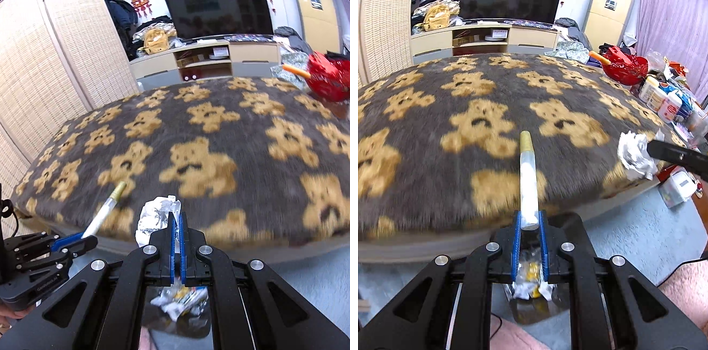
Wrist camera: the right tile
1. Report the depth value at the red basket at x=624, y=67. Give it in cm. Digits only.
44.7
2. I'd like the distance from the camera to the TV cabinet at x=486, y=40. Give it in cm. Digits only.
114.9
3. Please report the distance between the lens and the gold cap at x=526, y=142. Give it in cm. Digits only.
16.7
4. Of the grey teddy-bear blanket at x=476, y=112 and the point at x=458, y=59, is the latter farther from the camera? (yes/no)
Yes.
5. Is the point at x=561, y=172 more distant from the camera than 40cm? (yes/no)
No.
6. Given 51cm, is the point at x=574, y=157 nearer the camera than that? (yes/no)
Yes.
